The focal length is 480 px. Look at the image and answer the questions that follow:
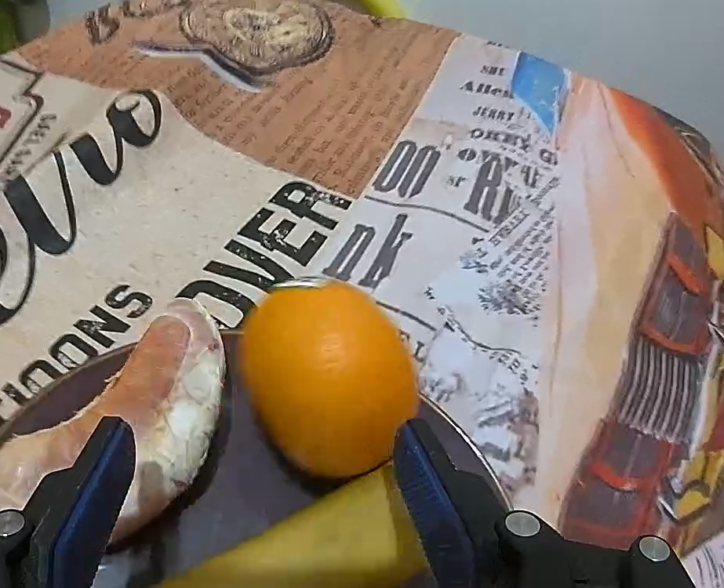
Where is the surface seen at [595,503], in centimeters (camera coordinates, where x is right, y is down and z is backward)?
(10.3, 8.5, -17.5)

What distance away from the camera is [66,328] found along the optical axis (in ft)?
0.607

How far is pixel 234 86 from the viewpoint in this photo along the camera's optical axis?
320mm

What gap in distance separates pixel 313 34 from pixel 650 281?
0.322 metres

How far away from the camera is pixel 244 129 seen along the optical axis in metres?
0.300

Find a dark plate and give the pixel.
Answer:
(24, 417)

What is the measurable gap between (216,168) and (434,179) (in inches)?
5.22

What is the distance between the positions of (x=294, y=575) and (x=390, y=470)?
4.5 centimetres

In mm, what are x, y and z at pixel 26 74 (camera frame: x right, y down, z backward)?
(-254, -181, -287)

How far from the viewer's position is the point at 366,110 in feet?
1.091

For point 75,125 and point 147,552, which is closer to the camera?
point 147,552

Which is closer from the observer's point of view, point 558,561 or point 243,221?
point 558,561

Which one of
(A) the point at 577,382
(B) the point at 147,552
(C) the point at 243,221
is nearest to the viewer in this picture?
(B) the point at 147,552

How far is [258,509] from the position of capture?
0.150 metres

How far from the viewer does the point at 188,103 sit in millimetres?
291

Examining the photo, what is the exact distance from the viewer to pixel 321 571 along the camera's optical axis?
11.4 cm

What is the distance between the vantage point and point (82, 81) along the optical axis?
11.45 inches

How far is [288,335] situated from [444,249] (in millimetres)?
139
